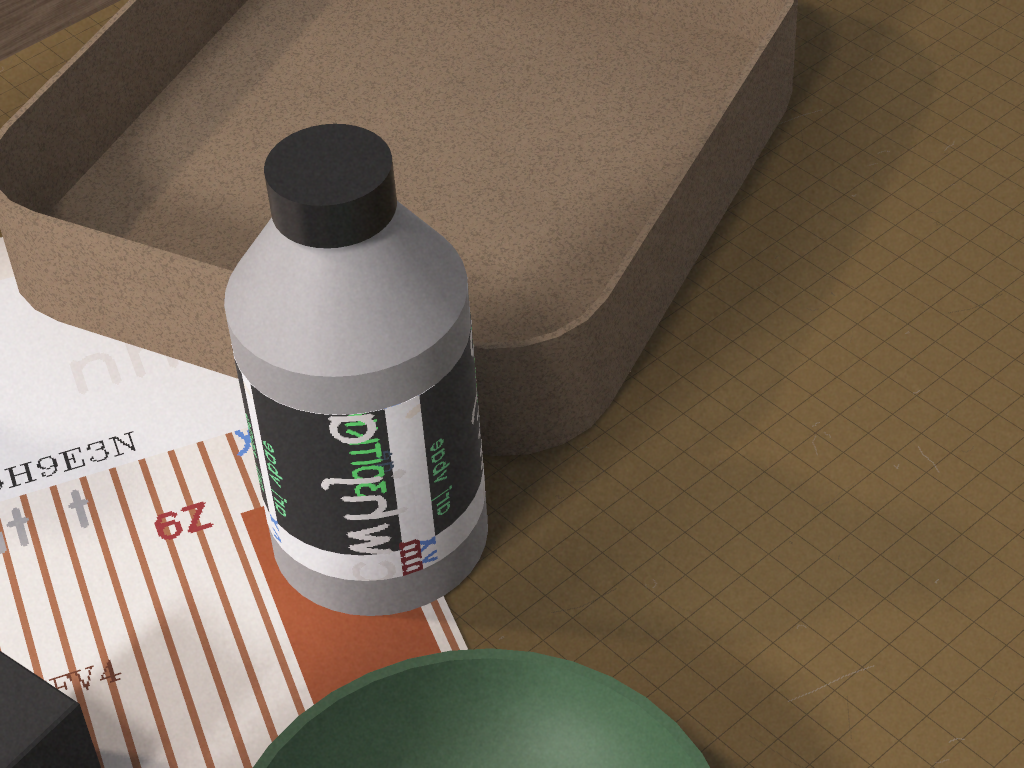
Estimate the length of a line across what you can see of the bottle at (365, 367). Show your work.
Real size ≈ 5.9 cm
Edge pixels: (241, 391), (473, 347)
Size in the image = √((473 − 241)² + (391 − 347)²) = 236 px
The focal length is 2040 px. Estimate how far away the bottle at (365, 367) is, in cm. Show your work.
Depth = focal length × real size ÷ size in the image = 2040 × 5.9 ÷ 236 = 51.0 cm
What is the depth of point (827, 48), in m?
0.718
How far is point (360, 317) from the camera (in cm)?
48.1
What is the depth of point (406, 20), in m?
0.734
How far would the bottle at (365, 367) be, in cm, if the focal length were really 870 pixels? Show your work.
Depth = focal length × real size ÷ size in the image = 870 × 5.9 ÷ 236 = 21.8 cm
